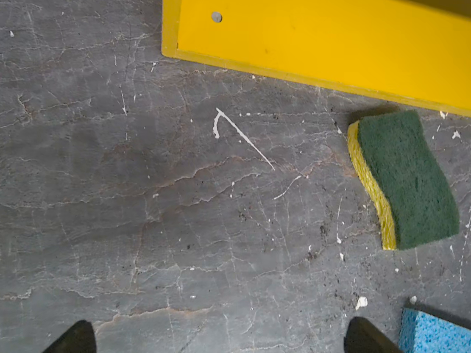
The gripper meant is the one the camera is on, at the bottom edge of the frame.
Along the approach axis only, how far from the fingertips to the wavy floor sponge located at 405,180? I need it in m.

0.157

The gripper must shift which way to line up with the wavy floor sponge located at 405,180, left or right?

right

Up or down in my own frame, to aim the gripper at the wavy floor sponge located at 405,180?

down

